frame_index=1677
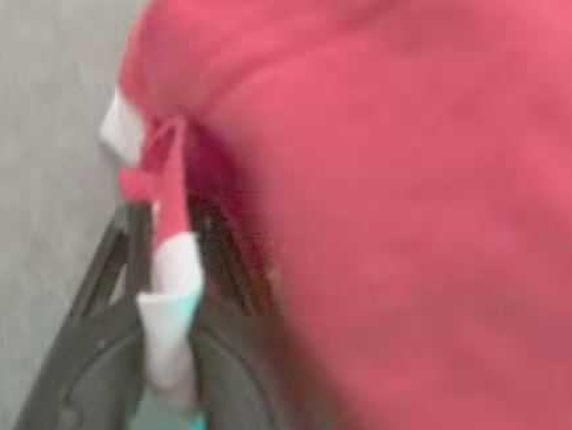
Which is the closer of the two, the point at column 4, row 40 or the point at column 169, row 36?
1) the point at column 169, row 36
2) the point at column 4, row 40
1) the point at column 169, row 36
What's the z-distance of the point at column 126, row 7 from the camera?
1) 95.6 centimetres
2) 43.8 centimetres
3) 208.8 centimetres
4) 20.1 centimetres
4) 20.1 centimetres
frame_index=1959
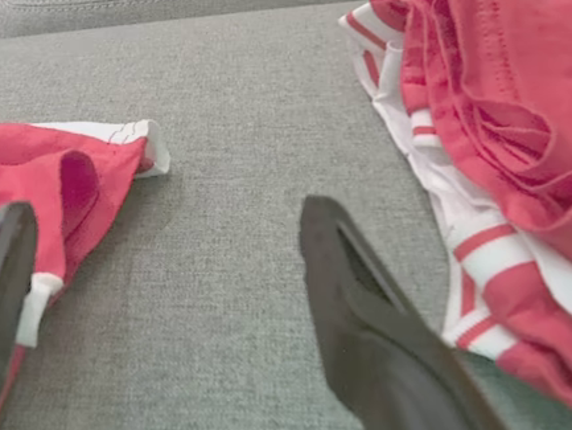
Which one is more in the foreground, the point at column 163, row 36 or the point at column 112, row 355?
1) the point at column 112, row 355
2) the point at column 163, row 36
1) the point at column 112, row 355
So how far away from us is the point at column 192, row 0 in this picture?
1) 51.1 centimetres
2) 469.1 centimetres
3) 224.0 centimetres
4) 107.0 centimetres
1) 51.1 centimetres
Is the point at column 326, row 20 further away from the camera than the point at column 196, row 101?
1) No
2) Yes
2) Yes
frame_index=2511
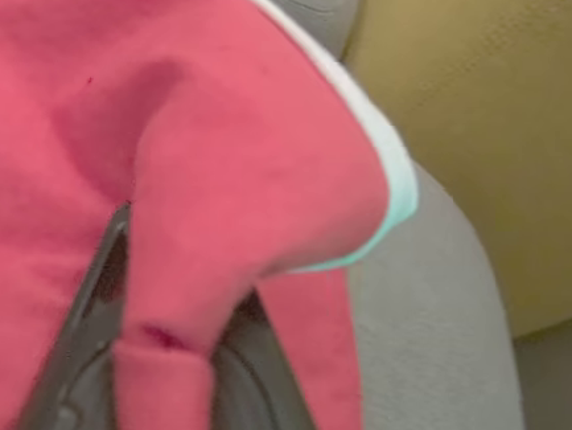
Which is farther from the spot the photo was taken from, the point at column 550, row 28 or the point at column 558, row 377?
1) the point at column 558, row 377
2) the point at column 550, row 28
1) the point at column 558, row 377
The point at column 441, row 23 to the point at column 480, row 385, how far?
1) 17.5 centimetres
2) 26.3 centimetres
2) 26.3 centimetres
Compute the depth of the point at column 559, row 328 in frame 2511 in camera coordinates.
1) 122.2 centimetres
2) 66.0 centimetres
2) 66.0 centimetres
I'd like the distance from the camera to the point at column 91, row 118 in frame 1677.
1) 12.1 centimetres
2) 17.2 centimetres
2) 17.2 centimetres
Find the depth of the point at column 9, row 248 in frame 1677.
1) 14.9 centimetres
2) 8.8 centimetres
1) 14.9 centimetres
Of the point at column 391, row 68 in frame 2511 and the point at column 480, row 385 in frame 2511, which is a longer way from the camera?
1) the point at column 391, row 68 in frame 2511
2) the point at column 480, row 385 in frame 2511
1) the point at column 391, row 68 in frame 2511
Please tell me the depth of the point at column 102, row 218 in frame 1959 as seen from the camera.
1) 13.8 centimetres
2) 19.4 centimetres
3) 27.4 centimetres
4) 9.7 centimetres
2) 19.4 centimetres
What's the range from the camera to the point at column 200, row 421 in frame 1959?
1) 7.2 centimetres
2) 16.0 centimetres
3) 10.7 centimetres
2) 16.0 centimetres
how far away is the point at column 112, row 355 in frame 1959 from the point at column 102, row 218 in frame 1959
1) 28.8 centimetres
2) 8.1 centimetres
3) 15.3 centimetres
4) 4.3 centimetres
4) 4.3 centimetres
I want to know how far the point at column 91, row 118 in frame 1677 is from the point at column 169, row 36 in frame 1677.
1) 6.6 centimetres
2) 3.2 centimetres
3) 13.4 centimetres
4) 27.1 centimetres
1) 6.6 centimetres
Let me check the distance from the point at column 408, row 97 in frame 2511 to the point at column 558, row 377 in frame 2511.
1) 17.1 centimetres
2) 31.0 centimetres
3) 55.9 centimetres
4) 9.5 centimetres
2) 31.0 centimetres
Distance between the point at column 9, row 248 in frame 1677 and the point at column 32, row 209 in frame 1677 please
1.2 centimetres.
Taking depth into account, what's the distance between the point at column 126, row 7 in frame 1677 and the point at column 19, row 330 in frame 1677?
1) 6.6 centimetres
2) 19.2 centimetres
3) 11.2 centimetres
3) 11.2 centimetres
